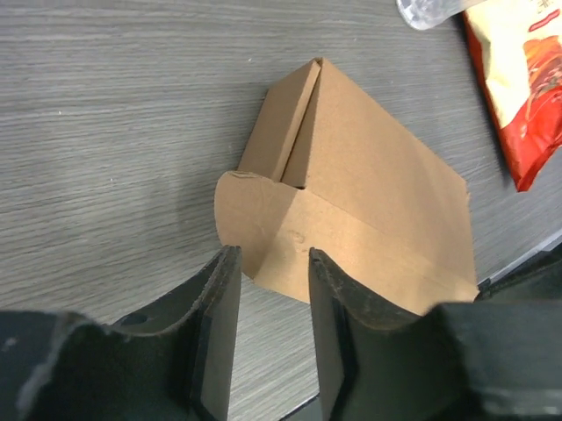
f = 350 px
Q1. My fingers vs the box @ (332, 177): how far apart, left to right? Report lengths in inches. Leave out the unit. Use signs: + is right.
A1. 1.2

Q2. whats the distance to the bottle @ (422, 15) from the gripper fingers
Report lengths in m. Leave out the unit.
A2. 0.287

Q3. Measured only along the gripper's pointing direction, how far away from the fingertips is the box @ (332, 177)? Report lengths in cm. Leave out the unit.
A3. 4.3

